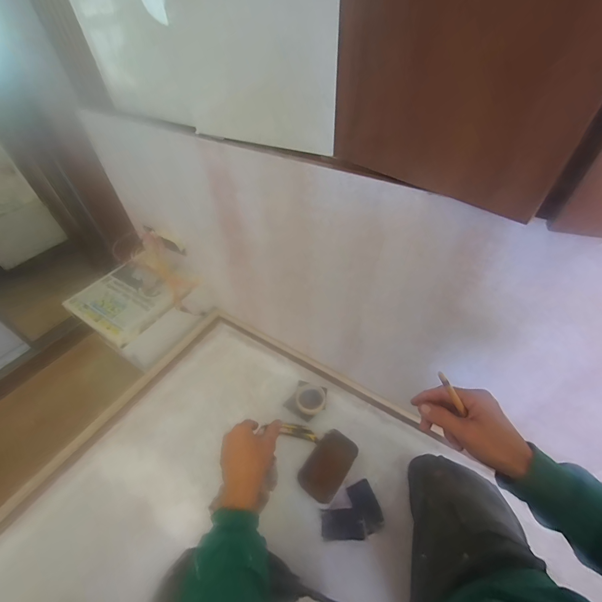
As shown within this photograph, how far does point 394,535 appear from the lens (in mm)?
743

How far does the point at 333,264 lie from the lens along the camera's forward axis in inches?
27.09

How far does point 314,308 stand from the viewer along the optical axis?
32.64 inches

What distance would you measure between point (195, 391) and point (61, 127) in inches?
43.66

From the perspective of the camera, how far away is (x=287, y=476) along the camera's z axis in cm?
81.9

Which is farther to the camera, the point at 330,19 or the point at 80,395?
the point at 80,395

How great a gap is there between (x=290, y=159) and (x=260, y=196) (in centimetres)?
13.4

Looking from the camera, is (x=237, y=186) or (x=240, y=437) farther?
(x=237, y=186)

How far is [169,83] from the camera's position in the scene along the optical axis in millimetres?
645

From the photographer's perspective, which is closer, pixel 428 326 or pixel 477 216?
pixel 477 216

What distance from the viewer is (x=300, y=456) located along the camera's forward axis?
0.88 meters

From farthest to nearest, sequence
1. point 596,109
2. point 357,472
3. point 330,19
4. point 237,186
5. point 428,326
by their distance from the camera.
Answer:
point 357,472, point 237,186, point 428,326, point 330,19, point 596,109

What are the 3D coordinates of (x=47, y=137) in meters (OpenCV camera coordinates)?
(-0.986, -0.636, 1.165)

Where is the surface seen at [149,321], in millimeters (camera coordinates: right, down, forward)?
(-496, 67, 983)

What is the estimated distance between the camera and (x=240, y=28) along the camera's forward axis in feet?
1.66

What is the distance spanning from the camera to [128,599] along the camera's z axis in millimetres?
688

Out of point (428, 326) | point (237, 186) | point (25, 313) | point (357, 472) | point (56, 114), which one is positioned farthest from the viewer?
point (25, 313)

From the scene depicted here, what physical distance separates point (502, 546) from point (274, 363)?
0.72m

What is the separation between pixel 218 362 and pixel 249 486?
0.72 meters

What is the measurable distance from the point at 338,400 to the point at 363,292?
42.6cm

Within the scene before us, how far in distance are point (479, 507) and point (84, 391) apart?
167.5 cm

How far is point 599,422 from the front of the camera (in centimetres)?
56.6

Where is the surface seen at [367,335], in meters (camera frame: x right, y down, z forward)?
(0.169, 0.089, 0.765)
